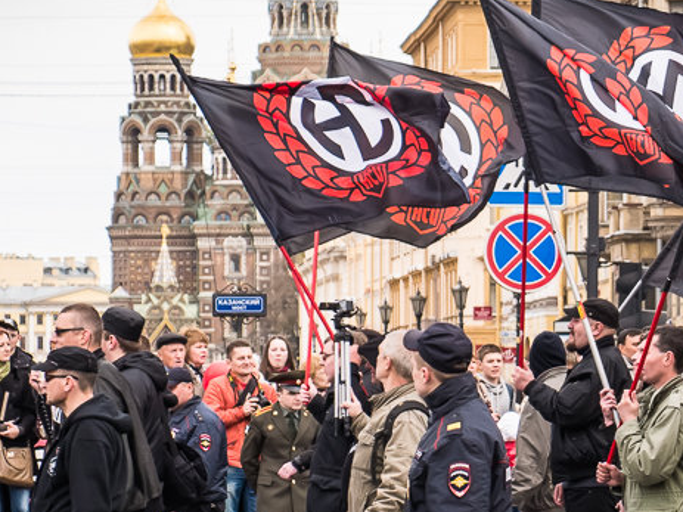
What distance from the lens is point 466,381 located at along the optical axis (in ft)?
29.9

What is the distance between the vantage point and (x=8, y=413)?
15.6 m

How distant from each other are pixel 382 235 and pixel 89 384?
183 inches

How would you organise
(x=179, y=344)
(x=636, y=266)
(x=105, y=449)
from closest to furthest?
(x=105, y=449) → (x=179, y=344) → (x=636, y=266)

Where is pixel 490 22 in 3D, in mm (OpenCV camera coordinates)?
(863, -1351, 13077)

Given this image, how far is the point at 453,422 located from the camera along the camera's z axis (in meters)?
8.97

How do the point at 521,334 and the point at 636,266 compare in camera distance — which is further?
the point at 636,266

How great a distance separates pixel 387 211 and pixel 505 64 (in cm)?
177

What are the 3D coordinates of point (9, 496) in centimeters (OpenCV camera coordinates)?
(-233, 169, 1603)

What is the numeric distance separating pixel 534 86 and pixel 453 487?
4650 millimetres

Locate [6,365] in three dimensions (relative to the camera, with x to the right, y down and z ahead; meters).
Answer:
(-2.30, 0.75, 15.76)

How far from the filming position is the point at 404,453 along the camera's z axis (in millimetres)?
10508

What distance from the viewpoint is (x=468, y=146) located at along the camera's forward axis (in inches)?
612

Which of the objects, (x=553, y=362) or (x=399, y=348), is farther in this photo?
(x=553, y=362)

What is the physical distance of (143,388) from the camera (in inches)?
442

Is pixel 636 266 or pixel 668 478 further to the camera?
pixel 636 266

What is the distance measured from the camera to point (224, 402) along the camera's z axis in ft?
55.9

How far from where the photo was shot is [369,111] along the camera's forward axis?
14.0 m

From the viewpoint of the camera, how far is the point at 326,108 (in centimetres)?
1387

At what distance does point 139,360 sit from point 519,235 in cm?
1016

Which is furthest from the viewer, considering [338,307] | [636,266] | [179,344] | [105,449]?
[636,266]

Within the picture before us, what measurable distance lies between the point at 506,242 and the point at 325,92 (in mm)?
7705

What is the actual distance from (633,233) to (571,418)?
4261 cm
